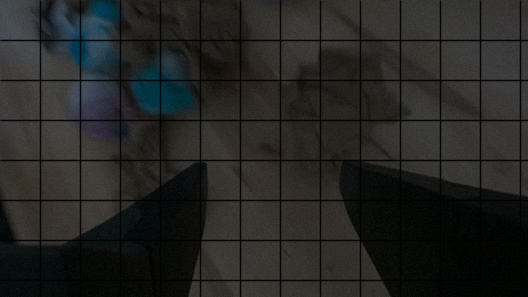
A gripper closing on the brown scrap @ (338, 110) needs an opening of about 58 millimeters.
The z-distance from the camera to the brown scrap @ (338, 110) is 181 millimeters.
